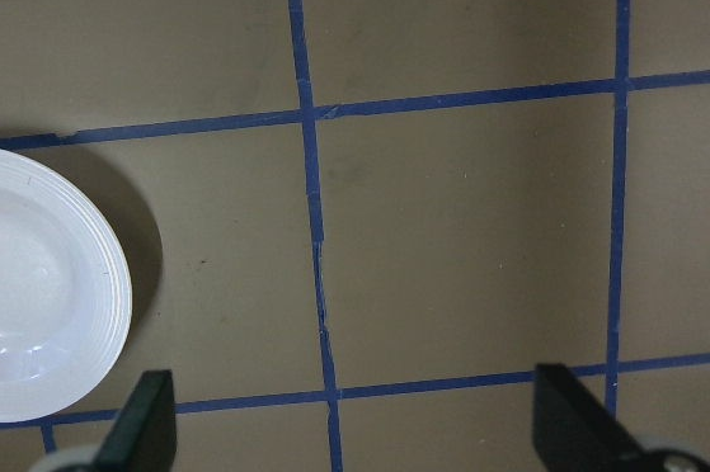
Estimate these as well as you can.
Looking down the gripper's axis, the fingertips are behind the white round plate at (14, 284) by 0.31 meters.
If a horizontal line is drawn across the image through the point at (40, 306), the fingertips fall below it.
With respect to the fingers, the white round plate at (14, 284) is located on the left.
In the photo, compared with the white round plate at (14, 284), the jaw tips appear lower.
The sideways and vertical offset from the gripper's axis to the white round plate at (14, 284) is 0.25 meters left and 0.06 meters down.
